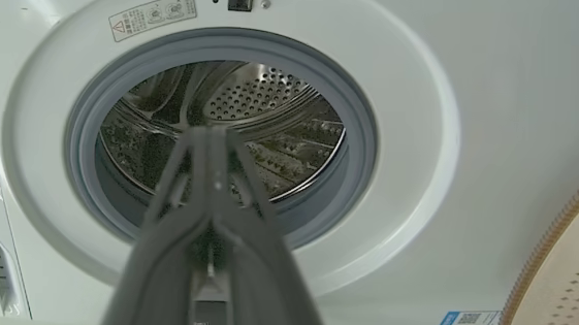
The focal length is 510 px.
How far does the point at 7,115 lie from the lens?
1.541ft

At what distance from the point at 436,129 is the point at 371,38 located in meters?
0.135

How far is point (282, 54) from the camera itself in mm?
475

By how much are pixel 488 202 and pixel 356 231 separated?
15.2cm

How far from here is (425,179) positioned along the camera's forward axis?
1.995ft

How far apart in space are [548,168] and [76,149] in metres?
0.510

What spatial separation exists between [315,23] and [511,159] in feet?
0.881

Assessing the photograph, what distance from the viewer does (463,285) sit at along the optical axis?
731mm

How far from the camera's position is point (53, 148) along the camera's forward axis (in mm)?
516

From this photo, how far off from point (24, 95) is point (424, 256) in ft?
1.668

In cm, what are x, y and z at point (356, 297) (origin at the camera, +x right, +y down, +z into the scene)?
(8.6, 17.9, 72.7)

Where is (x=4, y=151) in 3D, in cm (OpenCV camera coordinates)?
(-29.8, -1.1, 49.5)

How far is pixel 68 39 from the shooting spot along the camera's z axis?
432 millimetres

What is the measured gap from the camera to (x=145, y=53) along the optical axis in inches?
18.05

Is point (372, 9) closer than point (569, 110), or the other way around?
point (372, 9)

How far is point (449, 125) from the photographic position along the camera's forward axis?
1.799 ft

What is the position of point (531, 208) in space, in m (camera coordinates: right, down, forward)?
(0.273, 0.050, 0.642)

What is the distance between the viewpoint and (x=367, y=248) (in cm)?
68.2

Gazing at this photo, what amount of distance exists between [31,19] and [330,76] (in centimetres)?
28.2
